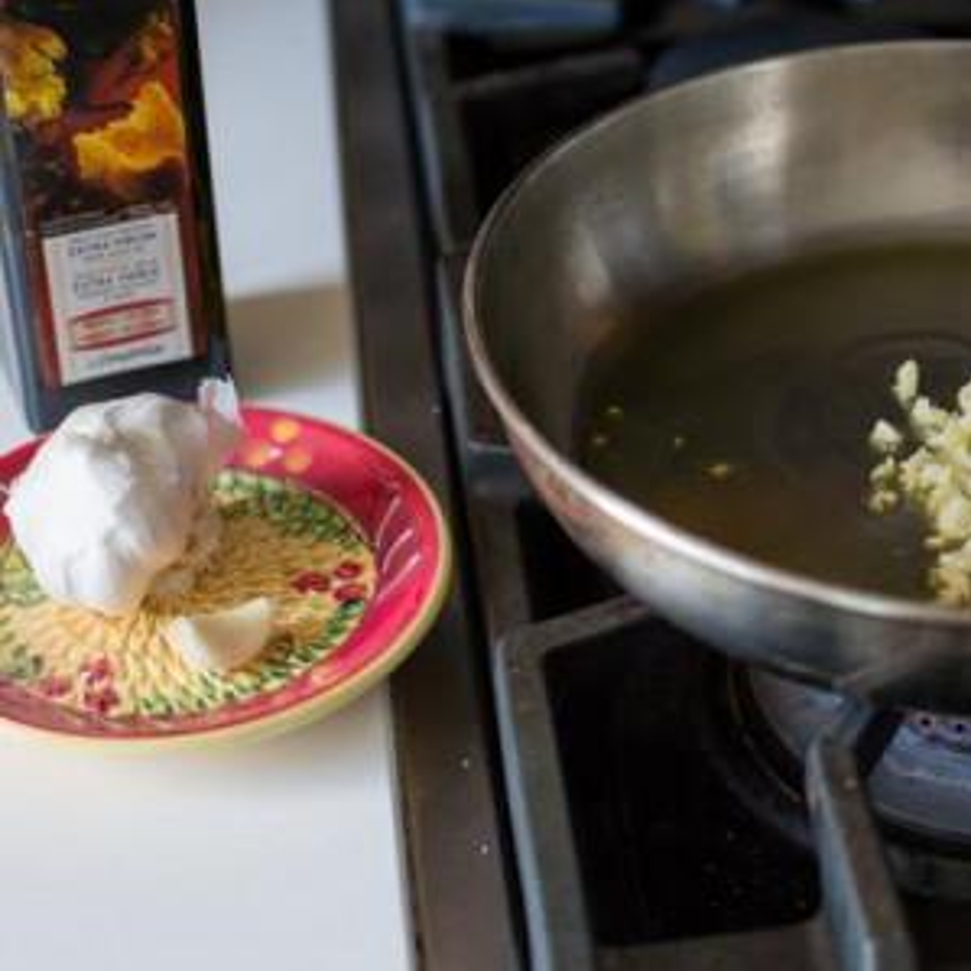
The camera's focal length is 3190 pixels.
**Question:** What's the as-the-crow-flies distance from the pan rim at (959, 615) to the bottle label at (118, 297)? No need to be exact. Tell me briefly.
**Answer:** I'd say 28 cm.

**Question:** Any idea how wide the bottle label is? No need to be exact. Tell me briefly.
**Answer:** Somewhere near 4 cm.

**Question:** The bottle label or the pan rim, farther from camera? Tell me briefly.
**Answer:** Probably the bottle label.

